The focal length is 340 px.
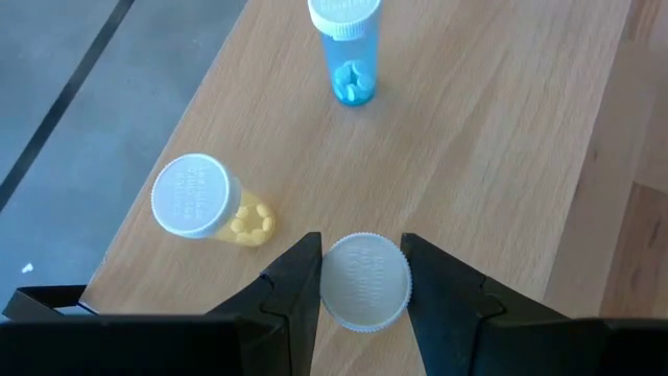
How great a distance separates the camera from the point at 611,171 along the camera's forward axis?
289 mm

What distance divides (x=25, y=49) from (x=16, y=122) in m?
0.344

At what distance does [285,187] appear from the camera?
6.53 inches

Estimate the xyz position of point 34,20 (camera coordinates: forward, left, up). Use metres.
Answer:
(1.491, 1.339, 0.759)

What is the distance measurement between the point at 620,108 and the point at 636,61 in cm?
5.1

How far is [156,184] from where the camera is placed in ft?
0.349

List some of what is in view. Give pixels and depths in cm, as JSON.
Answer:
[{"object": "yellow bottle", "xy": [204, 201], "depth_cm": 10.4}, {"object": "shelf", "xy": [491, 146], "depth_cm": 15.9}]

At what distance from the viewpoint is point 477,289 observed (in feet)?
0.226

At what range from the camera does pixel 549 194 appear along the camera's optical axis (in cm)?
15.1

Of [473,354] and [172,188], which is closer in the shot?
[473,354]

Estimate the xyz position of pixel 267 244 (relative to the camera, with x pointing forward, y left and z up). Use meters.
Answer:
(0.161, 0.032, -0.026)

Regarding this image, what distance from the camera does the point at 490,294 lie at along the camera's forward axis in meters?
0.067

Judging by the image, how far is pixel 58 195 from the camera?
50.43 inches

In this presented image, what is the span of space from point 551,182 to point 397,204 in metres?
0.071

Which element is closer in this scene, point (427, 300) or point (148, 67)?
point (427, 300)

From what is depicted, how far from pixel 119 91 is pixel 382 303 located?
1.598 meters

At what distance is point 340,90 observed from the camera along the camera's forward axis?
0.166m

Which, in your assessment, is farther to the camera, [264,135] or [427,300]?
[264,135]
